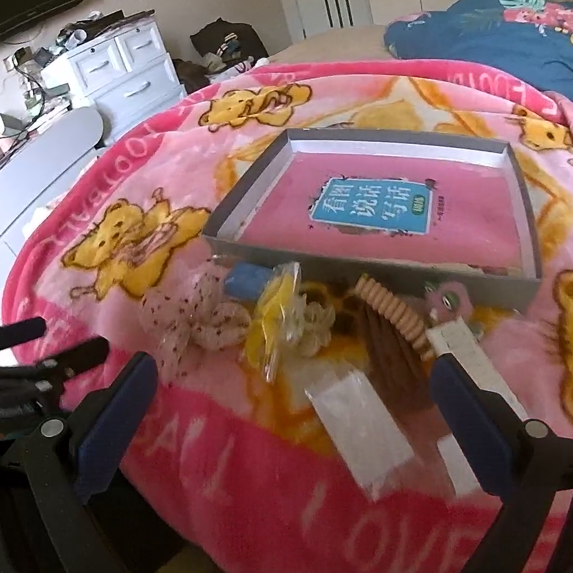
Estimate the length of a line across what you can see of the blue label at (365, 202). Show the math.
True size ≈ 12.3 cm
Endpoints: (318, 199), (429, 208)
Size in pixels = sqrt((429 - 318)^2 + (208 - 199)^2) = 111 px
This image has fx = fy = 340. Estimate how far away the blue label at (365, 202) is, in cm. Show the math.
Distance from the camera = focal length * true size / size in pixels = 340 * 12.3 / 111 = 37.7 cm
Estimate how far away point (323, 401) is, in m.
0.211
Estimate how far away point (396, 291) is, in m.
0.264
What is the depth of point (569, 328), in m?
0.207
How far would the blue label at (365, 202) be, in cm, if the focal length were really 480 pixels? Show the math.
Distance from the camera = focal length * true size / size in pixels = 480 * 12.3 / 111 = 53.2 cm
